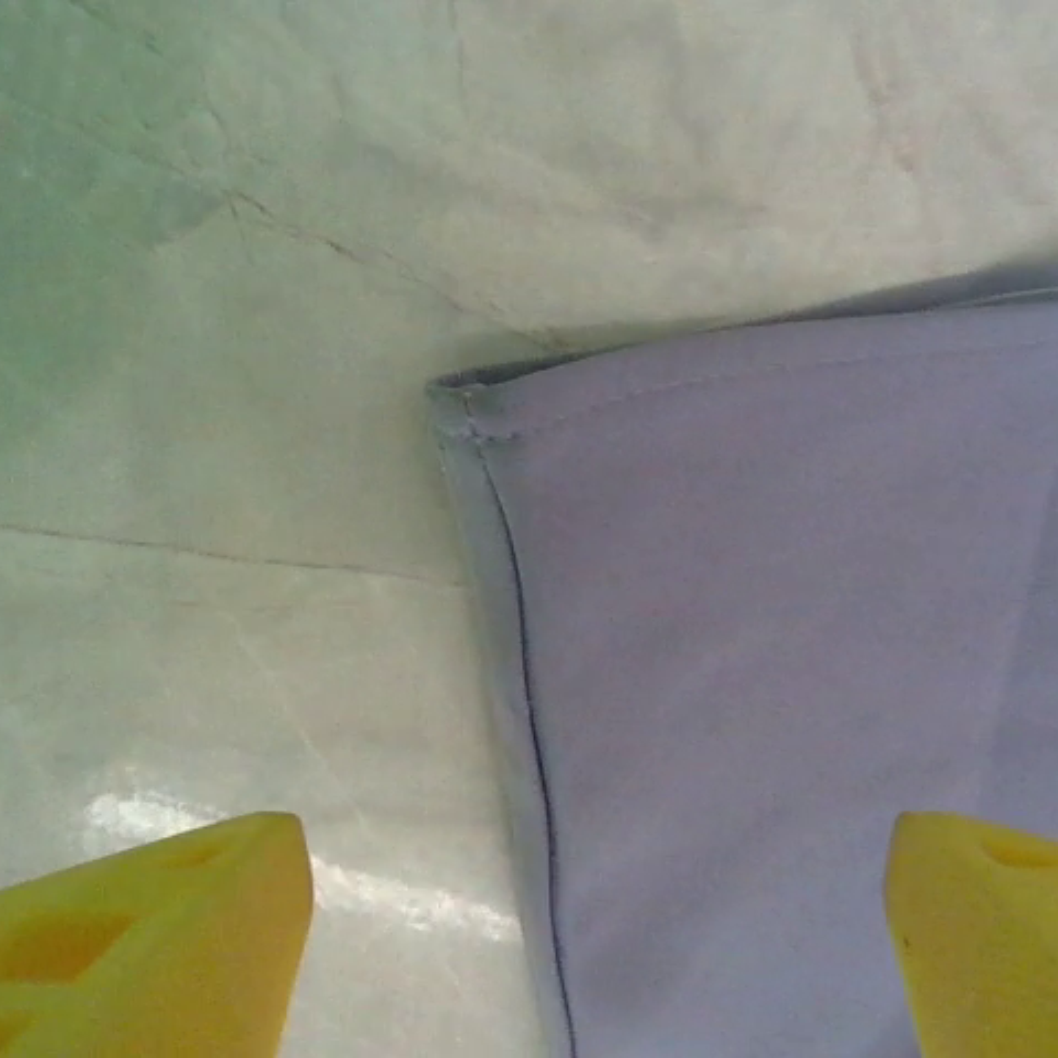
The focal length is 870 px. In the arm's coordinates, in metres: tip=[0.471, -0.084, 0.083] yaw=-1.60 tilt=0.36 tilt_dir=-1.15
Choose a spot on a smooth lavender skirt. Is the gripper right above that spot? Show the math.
Smooth lavender skirt: at (889, 662)
Going straight down, the gripper lands at: (483, 646)
Offset right in the image ≈ 0.080 m
Offset up in the image ≈ -0.015 m
Image right, in the arm's axes = (cos(yaw), sin(yaw)) = (cos(-1.60), sin(-1.60)) = (-0.029, -1.000)
Image up, in the arm's axes = (-sin(yaw), cos(yaw)) = (1.000, -0.029)
Move = offset right · image right + offset up · image up = 0.080 · (-0.029, -1.000) + (-0.015) · (1.000, -0.029) = (-0.017, -0.080) m
New position = tip + move = (0.471, -0.084) + (-0.017, -0.080) = (0.454, -0.164) m
Length of the move = √((-0.017)² + (-0.080)²) = 0.082 m
Lined up (within 0.02 m)? 0.082 ≥ 0.02, so no
